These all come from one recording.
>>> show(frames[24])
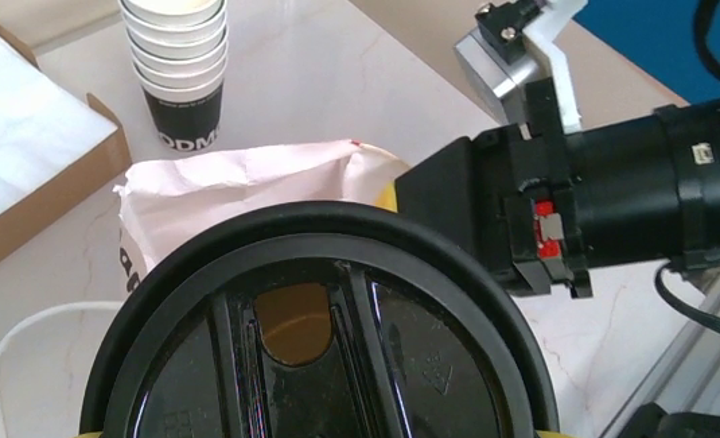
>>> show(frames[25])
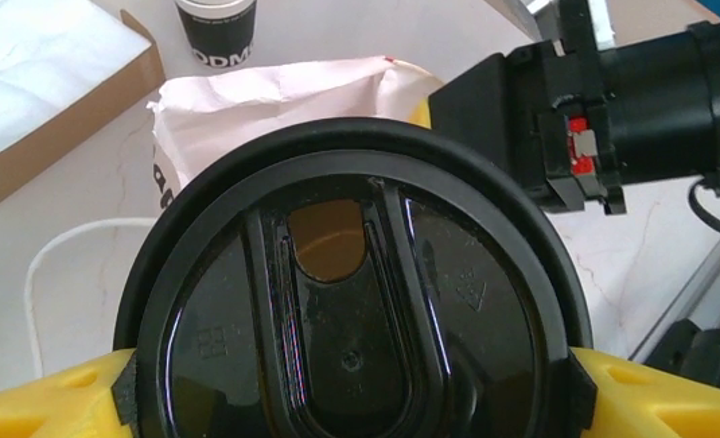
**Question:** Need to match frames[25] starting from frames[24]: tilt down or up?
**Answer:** Down

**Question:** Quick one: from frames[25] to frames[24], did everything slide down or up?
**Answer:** Down

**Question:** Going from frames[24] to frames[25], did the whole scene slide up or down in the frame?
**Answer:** Up

